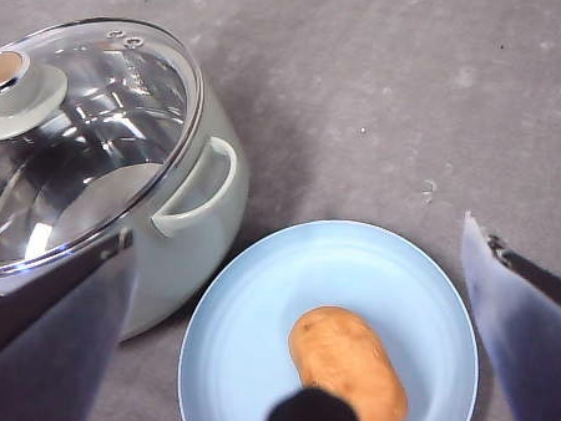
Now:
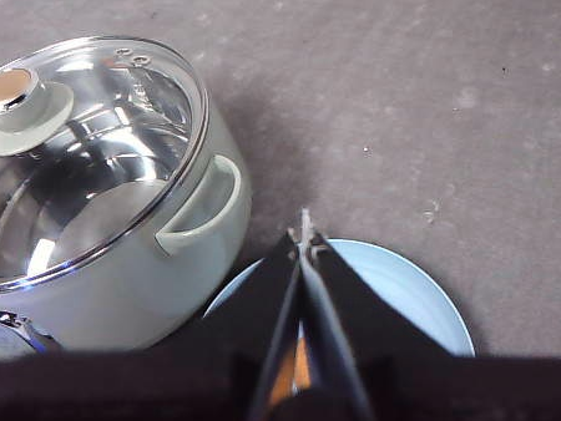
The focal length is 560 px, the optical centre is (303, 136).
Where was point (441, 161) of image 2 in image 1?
[439, 141]
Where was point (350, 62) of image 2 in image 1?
[347, 43]
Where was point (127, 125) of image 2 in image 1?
[123, 109]
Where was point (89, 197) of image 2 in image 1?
[86, 182]
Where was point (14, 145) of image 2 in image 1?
[6, 129]
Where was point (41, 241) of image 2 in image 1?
[38, 225]
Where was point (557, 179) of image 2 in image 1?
[556, 157]
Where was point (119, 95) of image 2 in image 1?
[113, 79]
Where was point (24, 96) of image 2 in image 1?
[15, 79]
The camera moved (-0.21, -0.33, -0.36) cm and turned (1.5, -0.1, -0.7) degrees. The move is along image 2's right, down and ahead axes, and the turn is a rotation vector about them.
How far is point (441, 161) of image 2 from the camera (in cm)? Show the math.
Match in image 1: (439, 141)
Lens distortion: small
Without the rotation = (439, 141) rotated by (-1.5, 0.1, 0.7) degrees = (440, 157)
Parallax in y = 157 - 161 = -4 px, too small to triangulate
Estimated depth ≈ 49.8 cm
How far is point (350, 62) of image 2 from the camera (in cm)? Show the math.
Match in image 1: (347, 43)
Lens distortion: small
Without the rotation = (347, 43) rotated by (-1.5, 0.1, 0.7) degrees = (349, 59)
Parallax in y = 59 - 62 = -3 px, too small to triangulate
Estimated depth ≈ 61.0 cm
